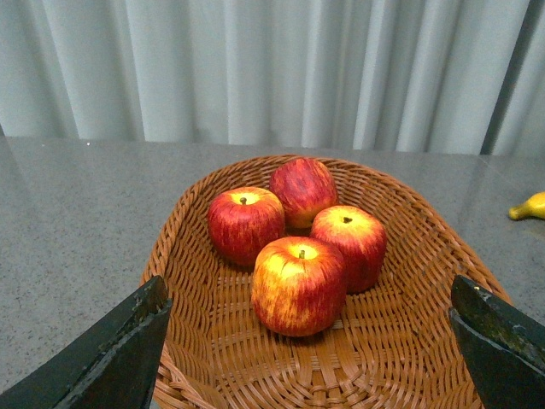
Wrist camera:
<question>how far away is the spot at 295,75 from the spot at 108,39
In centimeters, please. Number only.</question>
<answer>34.3</answer>
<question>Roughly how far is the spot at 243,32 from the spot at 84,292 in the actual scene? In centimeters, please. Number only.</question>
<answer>46.2</answer>
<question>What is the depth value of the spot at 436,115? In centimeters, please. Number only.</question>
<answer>64.7</answer>
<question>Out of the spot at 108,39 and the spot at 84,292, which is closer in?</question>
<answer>spot at 84,292</answer>
